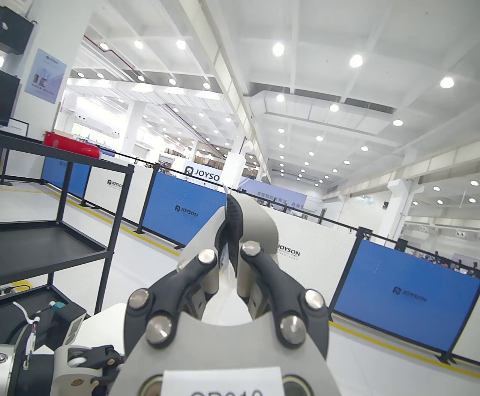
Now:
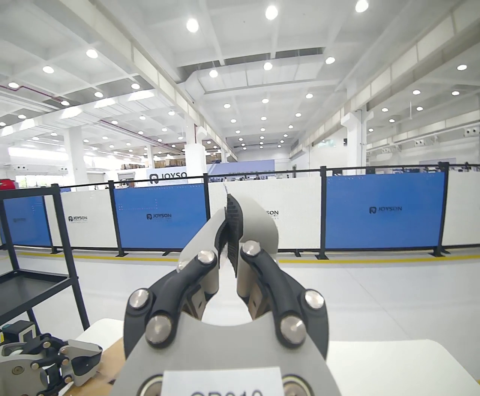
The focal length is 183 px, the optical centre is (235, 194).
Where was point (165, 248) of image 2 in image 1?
[178, 242]
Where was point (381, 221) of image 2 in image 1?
[399, 304]
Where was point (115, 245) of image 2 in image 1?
[137, 221]
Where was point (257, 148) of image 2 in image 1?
[294, 179]
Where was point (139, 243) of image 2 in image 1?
[156, 226]
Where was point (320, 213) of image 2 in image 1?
[339, 271]
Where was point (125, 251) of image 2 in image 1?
[143, 230]
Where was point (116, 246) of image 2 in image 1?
[137, 222]
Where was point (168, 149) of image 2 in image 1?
[212, 149]
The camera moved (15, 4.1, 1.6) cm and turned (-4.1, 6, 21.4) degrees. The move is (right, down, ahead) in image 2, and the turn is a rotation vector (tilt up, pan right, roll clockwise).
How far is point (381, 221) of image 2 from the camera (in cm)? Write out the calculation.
Same point in image 1: (399, 304)
Lens distortion: too large to triangulate
Depth by eye: about 212.5 cm
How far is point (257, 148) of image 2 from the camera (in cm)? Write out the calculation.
Same point in image 1: (294, 179)
Lens distortion: small
Corrected for the turn = (294, 179) rotated by (4.1, -6, -21.4) degrees = (263, 150)
Parallax in x = 263 - 257 = 6 px, too small to triangulate
Depth by eye: about 639.2 cm
